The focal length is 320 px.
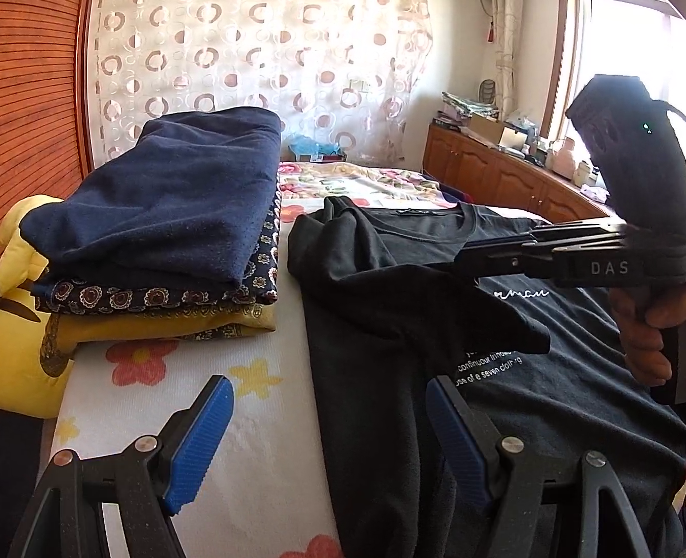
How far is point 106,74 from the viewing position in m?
1.19

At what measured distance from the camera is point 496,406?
167mm

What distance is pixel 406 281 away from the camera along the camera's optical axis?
20.2cm

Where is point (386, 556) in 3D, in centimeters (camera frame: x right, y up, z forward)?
(2.0, -11.5, 9.3)

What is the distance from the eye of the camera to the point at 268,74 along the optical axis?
1.58 m

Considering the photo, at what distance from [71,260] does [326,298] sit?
0.17 m

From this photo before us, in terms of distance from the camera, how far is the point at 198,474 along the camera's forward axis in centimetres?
7.0

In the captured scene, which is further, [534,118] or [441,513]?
[534,118]

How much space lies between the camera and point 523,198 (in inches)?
55.90

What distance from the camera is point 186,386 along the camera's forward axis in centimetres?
15.7

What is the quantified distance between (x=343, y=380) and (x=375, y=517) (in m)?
0.08

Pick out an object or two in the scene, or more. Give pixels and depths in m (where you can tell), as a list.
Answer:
- reddish slatted wooden wardrobe door (5, 127)
- white flower-print sheet (245, 449): 0.134 m
- bright window (644, 55)

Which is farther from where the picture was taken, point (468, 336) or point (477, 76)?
point (477, 76)

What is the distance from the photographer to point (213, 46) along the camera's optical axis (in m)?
1.37

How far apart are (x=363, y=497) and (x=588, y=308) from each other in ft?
0.99

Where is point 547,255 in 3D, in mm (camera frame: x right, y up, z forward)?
(102, 13, 134)

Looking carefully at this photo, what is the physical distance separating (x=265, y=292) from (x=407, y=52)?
2211 millimetres

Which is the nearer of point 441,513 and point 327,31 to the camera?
point 441,513
